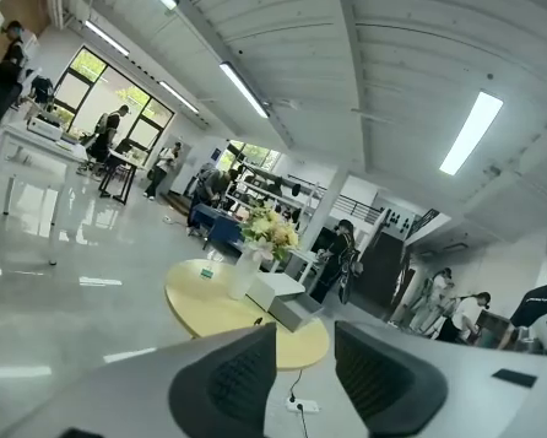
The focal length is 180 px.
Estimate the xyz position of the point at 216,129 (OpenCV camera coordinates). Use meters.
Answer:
(-1.694, -2.585, 5.138)

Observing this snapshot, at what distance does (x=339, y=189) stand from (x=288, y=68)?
2.303 m

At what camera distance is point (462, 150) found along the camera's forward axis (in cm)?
116.0

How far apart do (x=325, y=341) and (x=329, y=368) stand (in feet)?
4.385

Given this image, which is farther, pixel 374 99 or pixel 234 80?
pixel 234 80

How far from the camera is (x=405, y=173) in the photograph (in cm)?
280.1

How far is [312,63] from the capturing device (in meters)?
1.882

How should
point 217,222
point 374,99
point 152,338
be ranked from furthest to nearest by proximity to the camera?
point 217,222, point 374,99, point 152,338

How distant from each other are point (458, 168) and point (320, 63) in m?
1.996

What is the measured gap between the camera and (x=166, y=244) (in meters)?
2.500

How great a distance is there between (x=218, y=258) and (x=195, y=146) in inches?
156.86

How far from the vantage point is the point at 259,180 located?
13.266 ft

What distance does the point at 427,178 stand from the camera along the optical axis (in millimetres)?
2495

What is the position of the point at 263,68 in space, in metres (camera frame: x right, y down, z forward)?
(-0.227, -2.224, 2.363)

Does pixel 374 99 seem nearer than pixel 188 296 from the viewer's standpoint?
No

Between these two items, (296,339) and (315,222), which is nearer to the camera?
(296,339)

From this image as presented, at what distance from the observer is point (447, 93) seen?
3.770ft

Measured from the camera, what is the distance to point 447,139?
1.594m

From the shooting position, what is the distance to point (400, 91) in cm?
152.1

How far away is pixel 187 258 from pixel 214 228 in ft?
2.325

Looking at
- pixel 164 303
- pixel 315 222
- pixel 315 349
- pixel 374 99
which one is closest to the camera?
pixel 315 349

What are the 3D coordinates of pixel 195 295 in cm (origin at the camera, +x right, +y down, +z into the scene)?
(-22.3, 20.8, 48.7)

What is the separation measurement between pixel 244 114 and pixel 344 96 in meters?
2.612
